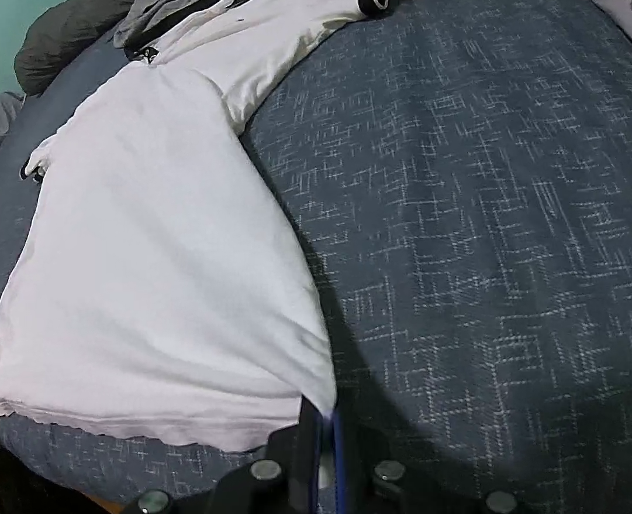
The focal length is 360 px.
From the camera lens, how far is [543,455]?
8.8 centimetres

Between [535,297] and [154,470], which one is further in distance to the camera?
[154,470]

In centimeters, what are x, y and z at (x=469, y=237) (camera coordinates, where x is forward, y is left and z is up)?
(14.0, -6.4, 1.0)

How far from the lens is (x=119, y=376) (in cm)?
17.3

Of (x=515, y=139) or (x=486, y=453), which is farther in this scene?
(x=515, y=139)

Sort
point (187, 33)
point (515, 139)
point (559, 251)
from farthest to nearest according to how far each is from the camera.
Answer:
point (187, 33)
point (515, 139)
point (559, 251)

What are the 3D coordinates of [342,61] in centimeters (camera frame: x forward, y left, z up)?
(25.8, -2.0, 15.8)

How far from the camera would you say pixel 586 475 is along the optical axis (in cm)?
7.7

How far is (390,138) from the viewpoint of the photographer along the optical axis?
190mm

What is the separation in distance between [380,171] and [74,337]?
0.760 ft

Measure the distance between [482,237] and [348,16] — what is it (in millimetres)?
261

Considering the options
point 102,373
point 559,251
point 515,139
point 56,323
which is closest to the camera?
point 559,251

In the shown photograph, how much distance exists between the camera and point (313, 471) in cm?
7.6

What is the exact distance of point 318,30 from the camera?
11.32 inches

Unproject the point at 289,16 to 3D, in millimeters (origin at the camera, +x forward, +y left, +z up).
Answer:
(325, 29, 262)

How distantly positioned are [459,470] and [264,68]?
0.322 metres

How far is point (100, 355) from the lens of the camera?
0.621 feet

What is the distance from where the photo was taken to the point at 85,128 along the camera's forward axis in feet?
1.384

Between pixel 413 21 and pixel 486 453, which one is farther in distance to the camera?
pixel 413 21

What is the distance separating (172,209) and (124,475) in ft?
0.581

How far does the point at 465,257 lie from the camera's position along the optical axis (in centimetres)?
13.7

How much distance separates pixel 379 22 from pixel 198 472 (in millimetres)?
360

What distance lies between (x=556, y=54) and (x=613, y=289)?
0.558 ft
